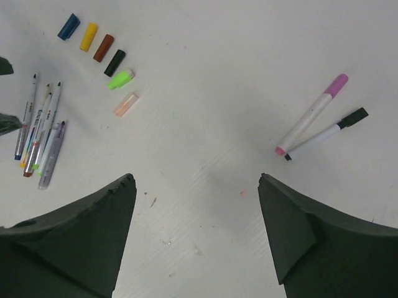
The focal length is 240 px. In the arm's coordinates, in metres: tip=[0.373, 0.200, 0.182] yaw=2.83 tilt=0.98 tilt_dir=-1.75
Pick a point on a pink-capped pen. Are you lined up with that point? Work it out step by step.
Pink-capped pen: pixel (310, 116)
Spot straight below the gripper: (222, 174)
Offset right in the picture ~ 0.109 m
Offset up in the picture ~ 0.071 m
Picture right, in the arm's axes = (cos(yaw), sin(yaw)) = (cos(2.83), sin(2.83)) = (-0.952, 0.307)
Picture up, in the arm's axes = (-sin(yaw), cos(yaw)) = (-0.307, -0.952)
Move = offset right * picture right + offset up * picture up = 0.109 * (-0.952, 0.307) + 0.071 * (-0.307, -0.952) = (-0.126, -0.034) m
Goal = tip + move = (0.373, 0.200) + (-0.126, -0.034) = (0.247, 0.166) m
Distance to move = sqrt((-0.126)**2 + (-0.034)**2) = 0.131 m
Lined up (within 0.02 m)? 0.131 >= 0.02, so no
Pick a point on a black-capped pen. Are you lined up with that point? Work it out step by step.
Black-capped pen: pixel (320, 136)
Spot straight below the gripper: (222, 174)
Offset right in the picture ~ 0.119 m
Offset up in the picture ~ 0.047 m
Picture right, in the arm's axes = (cos(yaw), sin(yaw)) = (cos(2.83), sin(2.83)) = (-0.952, 0.307)
Picture up, in the arm's axes = (-sin(yaw), cos(yaw)) = (-0.307, -0.952)
Move = offset right * picture right + offset up * picture up = 0.119 * (-0.952, 0.307) + 0.047 * (-0.307, -0.952) = (-0.128, -0.008) m
Goal = tip + move = (0.373, 0.200) + (-0.128, -0.008) = (0.245, 0.192) m
Distance to move = sqrt((-0.128)**2 + (-0.008)**2) = 0.128 m
Lined up (within 0.02 m)? 0.128 >= 0.02, so no
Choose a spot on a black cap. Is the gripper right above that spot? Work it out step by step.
Black cap: pixel (355, 116)
Spot straight below the gripper: (222, 174)
Offset right in the picture ~ 0.156 m
Offset up in the picture ~ 0.067 m
Picture right, in the arm's axes = (cos(yaw), sin(yaw)) = (cos(2.83), sin(2.83)) = (-0.952, 0.307)
Picture up, in the arm's axes = (-sin(yaw), cos(yaw)) = (-0.307, -0.952)
Move = offset right * picture right + offset up * picture up = 0.156 * (-0.952, 0.307) + 0.067 * (-0.307, -0.952) = (-0.169, -0.016) m
Goal = tip + move = (0.373, 0.200) + (-0.169, -0.016) = (0.204, 0.184) m
Distance to move = sqrt((-0.169)**2 + (-0.016)**2) = 0.170 m
Lined up (within 0.02 m)? 0.170 >= 0.02, so no
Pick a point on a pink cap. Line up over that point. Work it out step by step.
Pink cap: pixel (338, 84)
Spot straight below the gripper: (222, 174)
Offset right in the picture ~ 0.141 m
Offset up in the picture ~ 0.107 m
Picture right, in the arm's axes = (cos(yaw), sin(yaw)) = (cos(2.83), sin(2.83)) = (-0.952, 0.307)
Picture up, in the arm's axes = (-sin(yaw), cos(yaw)) = (-0.307, -0.952)
Move = offset right * picture right + offset up * picture up = 0.141 * (-0.952, 0.307) + 0.107 * (-0.307, -0.952) = (-0.167, -0.059) m
Goal = tip + move = (0.373, 0.200) + (-0.167, -0.059) = (0.206, 0.141) m
Distance to move = sqrt((-0.167)**2 + (-0.059)**2) = 0.177 m
Lined up to begin with (within 0.02 m)? 0.177 >= 0.02, so no
